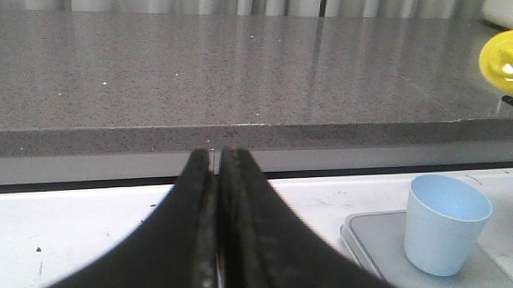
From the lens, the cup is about 470 millimeters away.
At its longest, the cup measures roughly 101 millimeters.
